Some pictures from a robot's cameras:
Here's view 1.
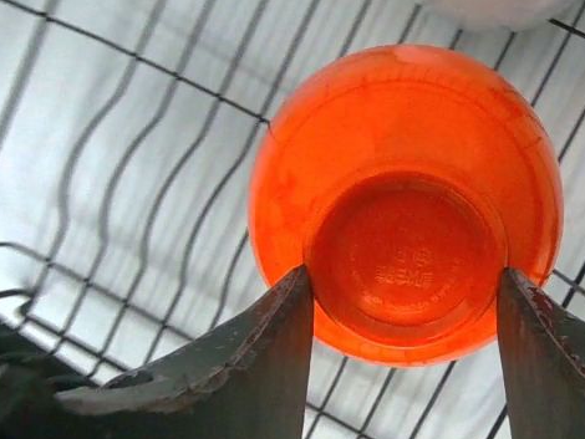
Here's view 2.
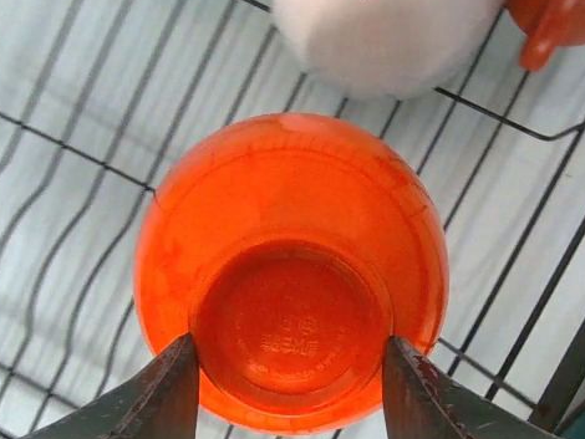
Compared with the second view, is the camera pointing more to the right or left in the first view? Left
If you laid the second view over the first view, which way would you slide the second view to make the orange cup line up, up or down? Up
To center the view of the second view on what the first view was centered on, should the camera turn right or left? Left
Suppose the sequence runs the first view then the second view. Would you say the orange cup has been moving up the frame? No
